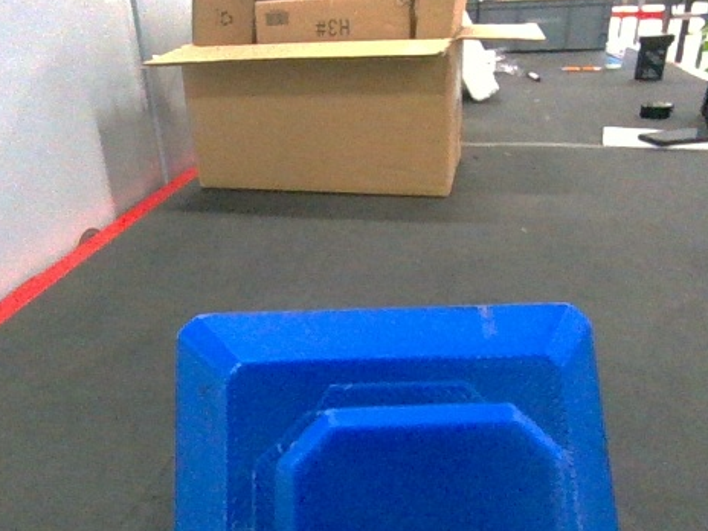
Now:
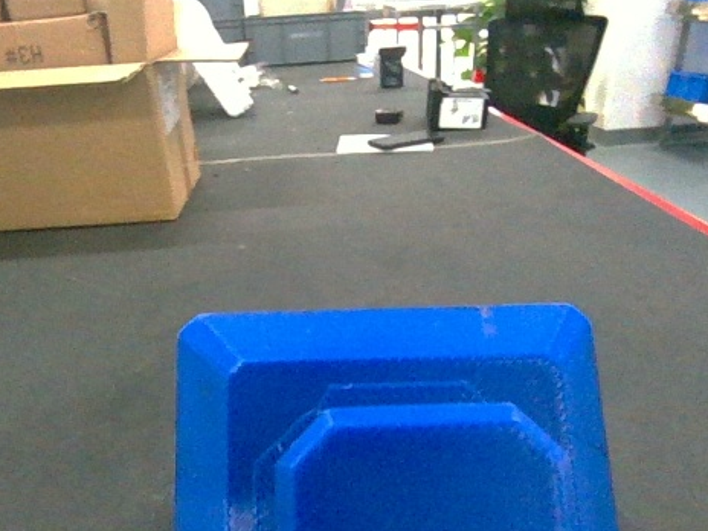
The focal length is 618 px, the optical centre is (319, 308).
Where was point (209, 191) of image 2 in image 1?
[473, 172]
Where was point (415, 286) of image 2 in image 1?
out of view
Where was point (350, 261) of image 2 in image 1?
[647, 258]
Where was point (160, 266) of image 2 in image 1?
[442, 239]
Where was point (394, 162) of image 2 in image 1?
[674, 159]
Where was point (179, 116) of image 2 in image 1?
[458, 94]
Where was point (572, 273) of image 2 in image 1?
out of view
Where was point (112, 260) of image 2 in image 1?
[392, 228]
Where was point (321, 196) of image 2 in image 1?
[596, 187]
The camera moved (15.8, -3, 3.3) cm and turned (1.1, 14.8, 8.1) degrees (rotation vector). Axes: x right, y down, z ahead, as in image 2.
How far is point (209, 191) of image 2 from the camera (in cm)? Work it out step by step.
Match in image 1: (473, 172)
Lens distortion: small
With the camera's turn undone = (473, 172) rotated by (-1.1, -14.8, -8.1) degrees = (291, 179)
Shift in x = 291 − 209 = 82 px
Pixels from centre = 291 − 319 = -28 px
Depth = (focal length × move right − pixels from centre × move ahead) / shift = (618 × 15.8 − (-28) × 3.3) / 82 = (9764.4 − (-92.4)) / 82 = 9856.8 / 82 = 120.2 cm
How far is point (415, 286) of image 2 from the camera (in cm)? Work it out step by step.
Match in image 1: out of view, so can't triangulate
Depth ≈ 79.0 cm
